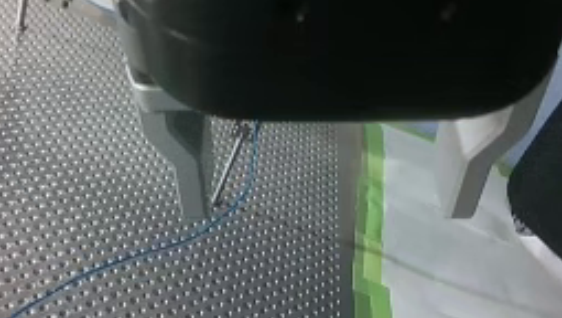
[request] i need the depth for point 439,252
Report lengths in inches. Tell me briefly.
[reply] Approximately 38.2 inches.
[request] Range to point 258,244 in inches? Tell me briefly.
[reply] 32.7 inches from the camera.
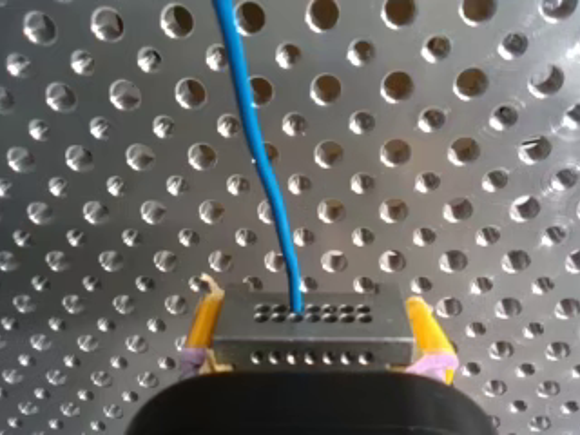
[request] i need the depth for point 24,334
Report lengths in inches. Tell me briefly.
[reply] Approximately 8.7 inches.
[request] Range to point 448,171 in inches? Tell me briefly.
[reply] 6.5 inches from the camera.
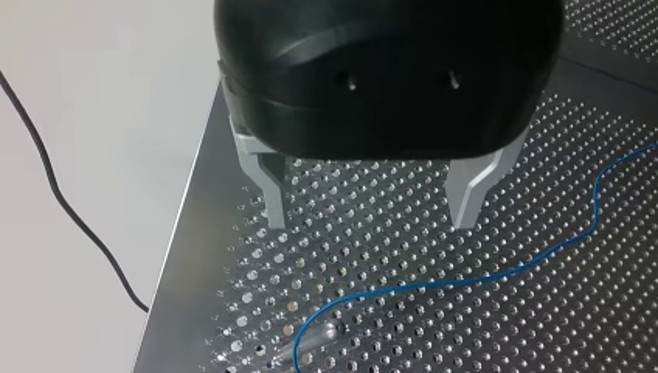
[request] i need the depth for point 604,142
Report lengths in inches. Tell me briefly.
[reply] Approximately 23.8 inches.
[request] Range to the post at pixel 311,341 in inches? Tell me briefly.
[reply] 15.9 inches from the camera.
